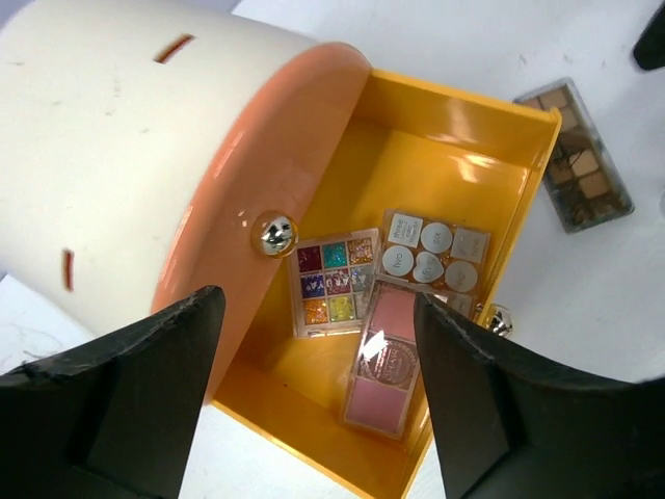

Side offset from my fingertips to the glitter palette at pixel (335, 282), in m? Close to 0.007 m to the right.
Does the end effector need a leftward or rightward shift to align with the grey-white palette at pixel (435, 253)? Hmm, right.
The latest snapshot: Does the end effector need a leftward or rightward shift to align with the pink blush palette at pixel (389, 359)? right
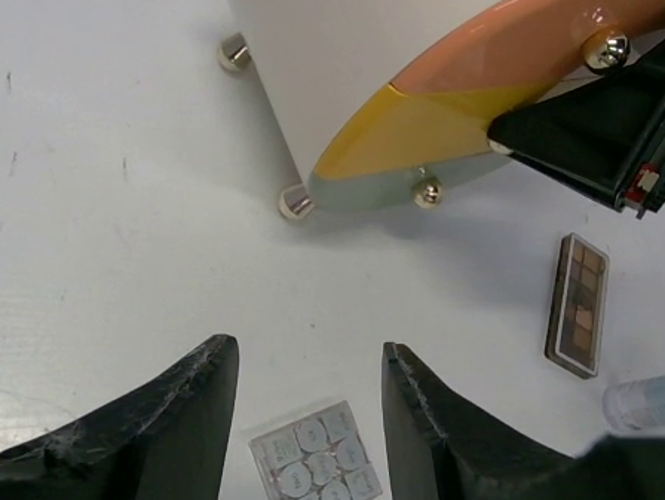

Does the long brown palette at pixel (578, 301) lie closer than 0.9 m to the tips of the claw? yes
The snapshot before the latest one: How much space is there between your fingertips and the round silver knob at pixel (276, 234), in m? Something like 0.052 m.
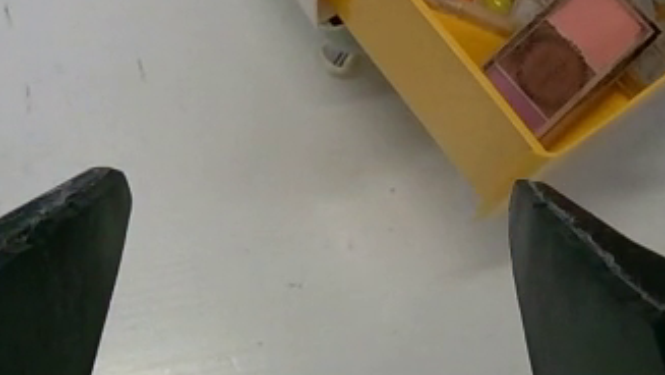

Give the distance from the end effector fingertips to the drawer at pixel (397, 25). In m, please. My estimate: 0.187 m.
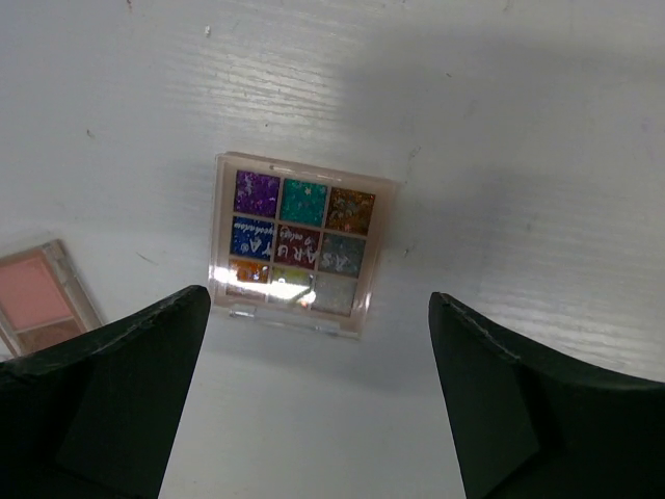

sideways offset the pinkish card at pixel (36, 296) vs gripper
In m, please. It's 0.132 m to the left.
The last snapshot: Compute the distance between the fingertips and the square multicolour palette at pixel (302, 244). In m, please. I estimate 0.032 m.
